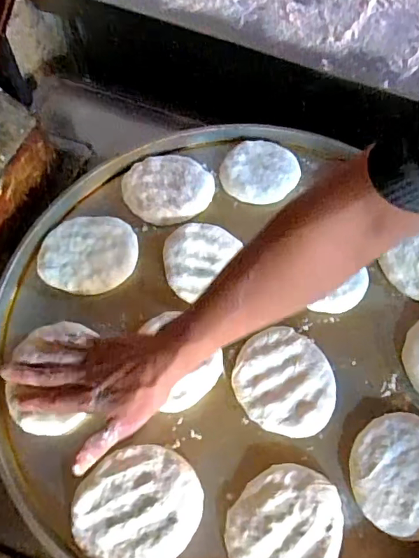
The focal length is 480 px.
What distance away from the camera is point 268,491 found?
0.46 meters

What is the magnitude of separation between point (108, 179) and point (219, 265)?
0.20 meters

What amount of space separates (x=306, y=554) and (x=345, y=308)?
0.26m

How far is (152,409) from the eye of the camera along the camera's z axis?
1.513 ft

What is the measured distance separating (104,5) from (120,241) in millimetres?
383

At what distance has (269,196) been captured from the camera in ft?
2.03

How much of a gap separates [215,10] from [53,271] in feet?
1.42

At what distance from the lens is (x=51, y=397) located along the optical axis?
0.49 m

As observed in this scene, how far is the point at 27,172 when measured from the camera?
629 millimetres

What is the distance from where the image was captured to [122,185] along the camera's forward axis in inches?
25.11

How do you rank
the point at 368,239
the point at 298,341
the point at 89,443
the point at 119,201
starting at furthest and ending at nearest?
1. the point at 119,201
2. the point at 298,341
3. the point at 89,443
4. the point at 368,239

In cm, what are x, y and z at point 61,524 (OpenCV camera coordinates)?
(-13.9, 23.4, 46.7)

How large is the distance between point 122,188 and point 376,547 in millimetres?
505

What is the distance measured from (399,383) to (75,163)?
532 mm

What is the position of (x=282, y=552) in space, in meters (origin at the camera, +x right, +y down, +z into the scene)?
(0.069, 0.252, 0.436)

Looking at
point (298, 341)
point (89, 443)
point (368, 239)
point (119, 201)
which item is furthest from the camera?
point (119, 201)

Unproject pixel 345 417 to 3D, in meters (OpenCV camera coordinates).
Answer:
(0.149, 0.152, 0.508)

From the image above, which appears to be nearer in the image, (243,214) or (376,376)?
(376,376)

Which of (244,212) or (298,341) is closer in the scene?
(298,341)

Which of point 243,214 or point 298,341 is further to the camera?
point 243,214

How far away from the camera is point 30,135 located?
62.2cm

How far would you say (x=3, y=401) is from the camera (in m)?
0.51

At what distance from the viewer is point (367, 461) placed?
473 millimetres
